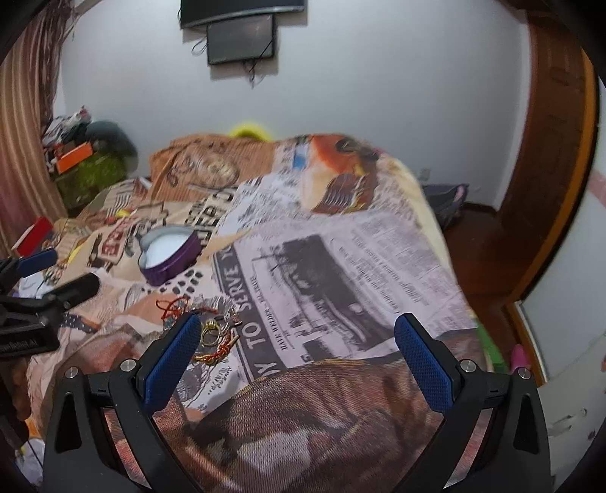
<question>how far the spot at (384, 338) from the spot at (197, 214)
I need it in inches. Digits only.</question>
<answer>14.3</answer>
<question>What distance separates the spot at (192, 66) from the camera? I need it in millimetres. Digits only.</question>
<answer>1001</answer>
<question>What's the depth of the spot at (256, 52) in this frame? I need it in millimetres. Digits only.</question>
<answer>927</answer>
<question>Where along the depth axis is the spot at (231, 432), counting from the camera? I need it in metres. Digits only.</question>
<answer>0.102</answer>
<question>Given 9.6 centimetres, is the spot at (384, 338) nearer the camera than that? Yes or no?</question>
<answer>no</answer>
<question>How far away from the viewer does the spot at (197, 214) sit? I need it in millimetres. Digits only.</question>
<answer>398</answer>
